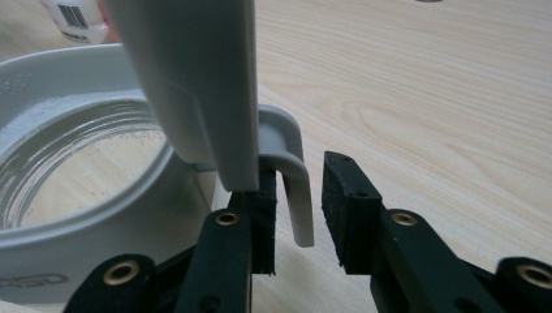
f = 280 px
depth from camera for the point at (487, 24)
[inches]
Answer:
The depth is 12.3 inches.
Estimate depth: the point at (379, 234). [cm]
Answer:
Around 7.2 centimeters.
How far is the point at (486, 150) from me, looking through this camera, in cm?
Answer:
Around 19.6 centimeters.
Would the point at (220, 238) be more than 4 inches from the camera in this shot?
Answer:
No
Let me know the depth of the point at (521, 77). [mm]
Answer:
Roughly 247 millimeters.
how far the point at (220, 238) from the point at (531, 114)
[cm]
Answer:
Looks like 26.6 centimeters.
